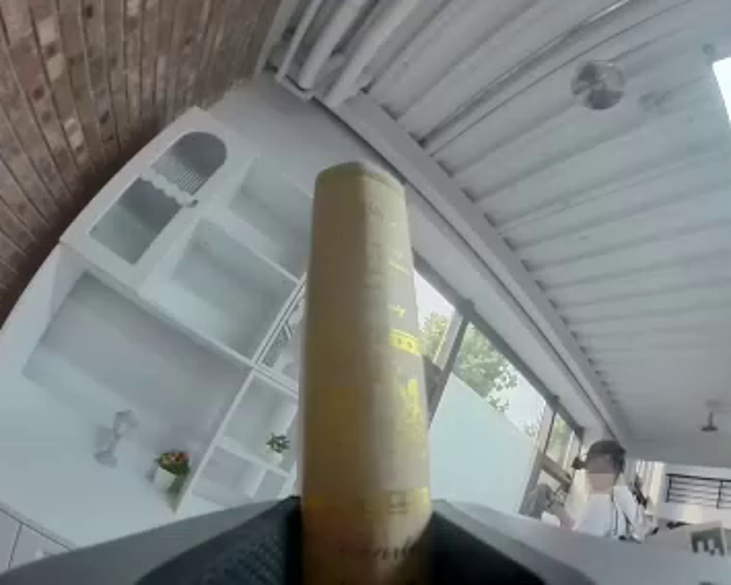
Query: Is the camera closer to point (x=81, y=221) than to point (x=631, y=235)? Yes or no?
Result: Yes.
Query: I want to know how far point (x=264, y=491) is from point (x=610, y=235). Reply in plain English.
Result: About 238 centimetres.
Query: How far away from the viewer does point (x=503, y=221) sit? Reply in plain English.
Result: Estimated at 208 centimetres.
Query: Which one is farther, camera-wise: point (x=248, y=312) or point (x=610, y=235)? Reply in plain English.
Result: Point (x=610, y=235) is the farther one.
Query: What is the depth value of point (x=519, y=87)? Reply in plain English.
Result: Around 136 centimetres.
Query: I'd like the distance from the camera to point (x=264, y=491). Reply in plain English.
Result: 98 centimetres from the camera.
